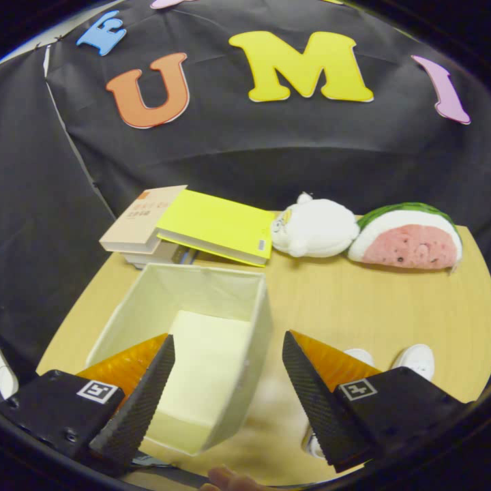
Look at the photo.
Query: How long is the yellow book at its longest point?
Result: around 267 mm
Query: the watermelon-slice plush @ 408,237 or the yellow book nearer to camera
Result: The watermelon-slice plush is nearer the lens.
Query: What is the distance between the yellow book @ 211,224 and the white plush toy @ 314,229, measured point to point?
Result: It's about 235 mm.
